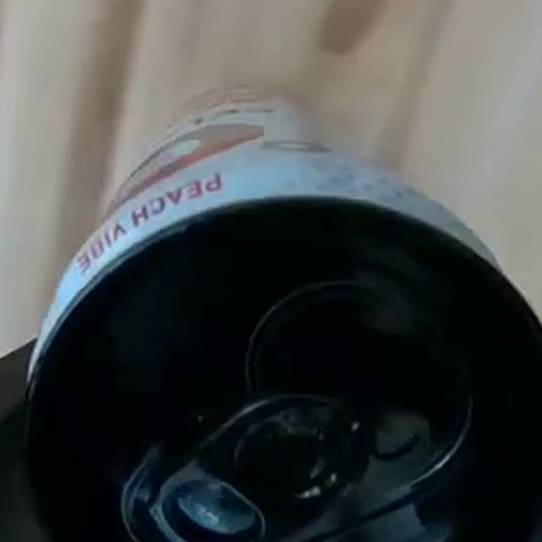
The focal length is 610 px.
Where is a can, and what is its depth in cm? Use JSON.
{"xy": [269, 261], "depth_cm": 6.8}
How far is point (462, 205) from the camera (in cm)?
22.0
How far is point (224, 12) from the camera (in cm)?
19.1
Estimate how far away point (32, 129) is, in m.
0.206
